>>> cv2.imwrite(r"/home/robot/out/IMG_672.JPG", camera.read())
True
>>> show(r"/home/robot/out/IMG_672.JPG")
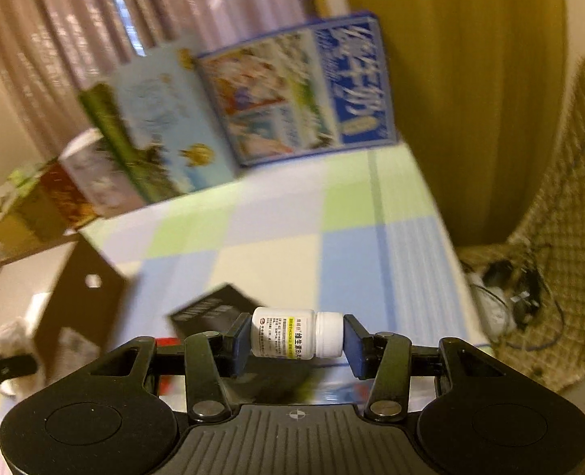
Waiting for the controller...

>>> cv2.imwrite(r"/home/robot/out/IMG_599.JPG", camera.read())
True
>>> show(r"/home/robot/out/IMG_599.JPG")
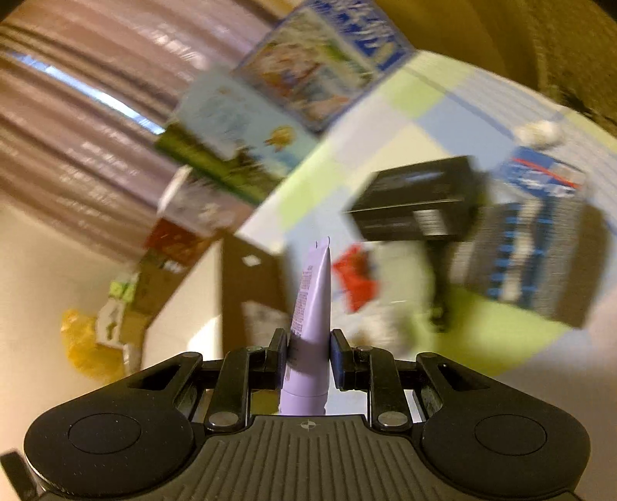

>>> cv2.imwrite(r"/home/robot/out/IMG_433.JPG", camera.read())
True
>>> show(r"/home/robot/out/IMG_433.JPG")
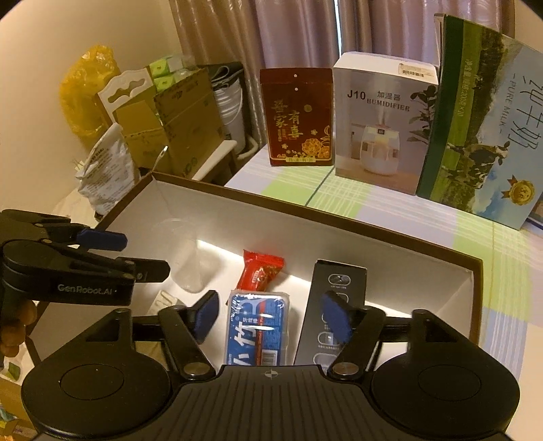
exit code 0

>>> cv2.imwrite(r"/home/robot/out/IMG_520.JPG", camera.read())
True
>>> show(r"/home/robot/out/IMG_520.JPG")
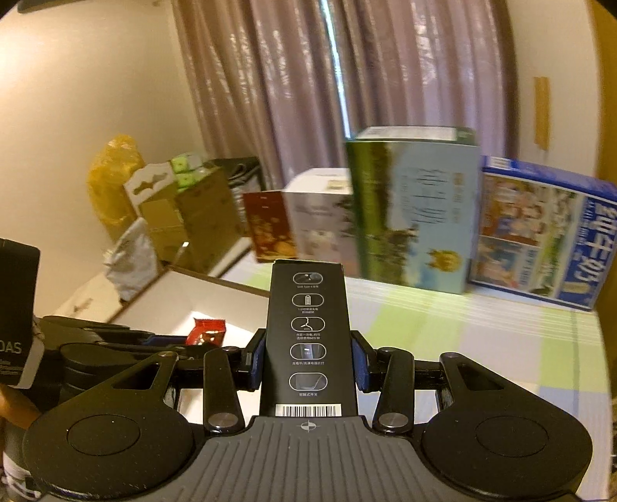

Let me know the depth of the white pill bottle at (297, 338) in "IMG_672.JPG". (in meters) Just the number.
0.125
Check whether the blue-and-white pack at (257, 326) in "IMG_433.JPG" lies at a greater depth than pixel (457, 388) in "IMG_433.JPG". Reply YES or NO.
YES.
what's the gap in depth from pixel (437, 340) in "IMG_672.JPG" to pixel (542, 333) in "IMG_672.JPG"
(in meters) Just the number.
0.211
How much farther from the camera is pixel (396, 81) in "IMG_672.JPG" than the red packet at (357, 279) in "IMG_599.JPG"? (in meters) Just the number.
0.181
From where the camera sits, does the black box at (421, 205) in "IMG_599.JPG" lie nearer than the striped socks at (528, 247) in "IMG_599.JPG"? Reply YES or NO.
NO.
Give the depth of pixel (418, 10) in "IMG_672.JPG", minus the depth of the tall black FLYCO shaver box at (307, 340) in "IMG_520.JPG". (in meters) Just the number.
0.265
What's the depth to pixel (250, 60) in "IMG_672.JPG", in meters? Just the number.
0.403
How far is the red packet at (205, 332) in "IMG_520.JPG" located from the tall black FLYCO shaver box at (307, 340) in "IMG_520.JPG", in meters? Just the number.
0.152
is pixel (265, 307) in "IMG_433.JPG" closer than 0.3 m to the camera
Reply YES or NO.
YES.
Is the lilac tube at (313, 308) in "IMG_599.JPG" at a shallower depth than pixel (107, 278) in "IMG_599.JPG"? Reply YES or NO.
YES.
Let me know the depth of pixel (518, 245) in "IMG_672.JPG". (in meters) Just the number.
0.601
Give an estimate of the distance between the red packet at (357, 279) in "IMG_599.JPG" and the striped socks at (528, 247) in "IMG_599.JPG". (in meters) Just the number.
0.185
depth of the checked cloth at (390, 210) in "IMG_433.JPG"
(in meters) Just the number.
0.334
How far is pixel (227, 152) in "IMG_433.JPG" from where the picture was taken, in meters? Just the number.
1.165
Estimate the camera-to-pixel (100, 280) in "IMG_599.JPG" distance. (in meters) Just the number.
1.659
